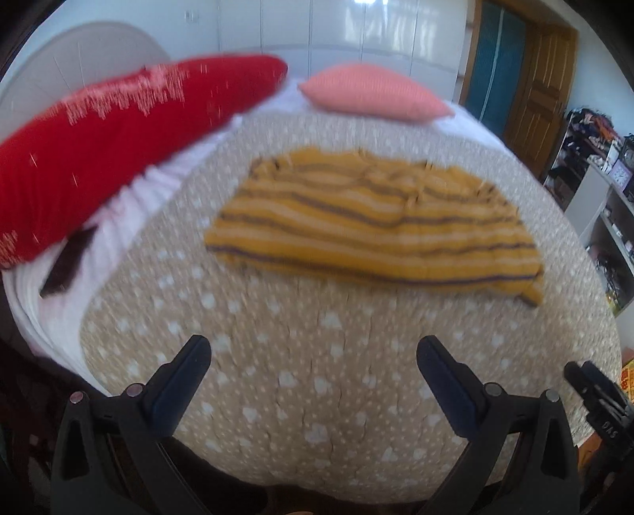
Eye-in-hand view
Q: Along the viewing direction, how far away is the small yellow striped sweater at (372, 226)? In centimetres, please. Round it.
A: around 24 cm
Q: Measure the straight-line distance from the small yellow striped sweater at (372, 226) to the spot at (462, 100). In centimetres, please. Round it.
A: around 317 cm
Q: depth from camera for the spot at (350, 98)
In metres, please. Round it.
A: around 0.52 m
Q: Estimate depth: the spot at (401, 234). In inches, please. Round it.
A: around 9 in
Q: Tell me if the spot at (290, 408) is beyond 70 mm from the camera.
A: yes
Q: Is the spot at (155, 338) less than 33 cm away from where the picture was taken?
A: yes
